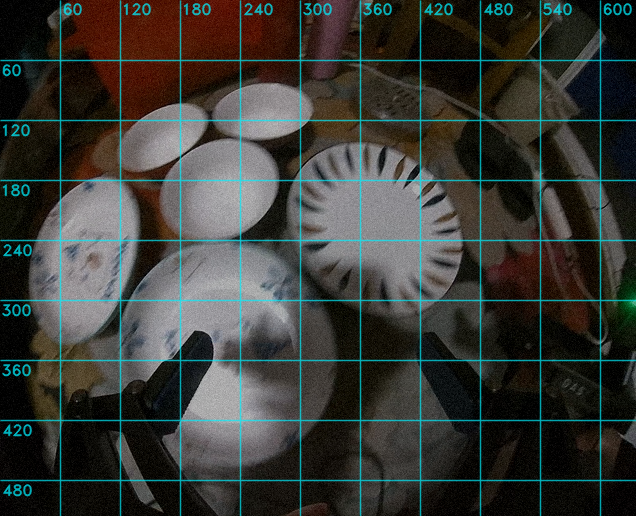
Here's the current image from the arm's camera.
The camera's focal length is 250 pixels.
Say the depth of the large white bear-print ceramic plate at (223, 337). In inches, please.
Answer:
7.8
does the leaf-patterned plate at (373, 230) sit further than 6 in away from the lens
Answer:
yes
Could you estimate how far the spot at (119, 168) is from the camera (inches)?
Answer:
9.1
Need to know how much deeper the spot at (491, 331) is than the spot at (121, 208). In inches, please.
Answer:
2.3
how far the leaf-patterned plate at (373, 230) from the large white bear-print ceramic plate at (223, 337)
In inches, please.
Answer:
7.4
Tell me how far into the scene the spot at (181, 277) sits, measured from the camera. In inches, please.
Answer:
7.7
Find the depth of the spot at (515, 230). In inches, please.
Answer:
12.9
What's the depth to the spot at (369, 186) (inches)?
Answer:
10.9
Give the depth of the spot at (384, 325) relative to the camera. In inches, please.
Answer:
9.3
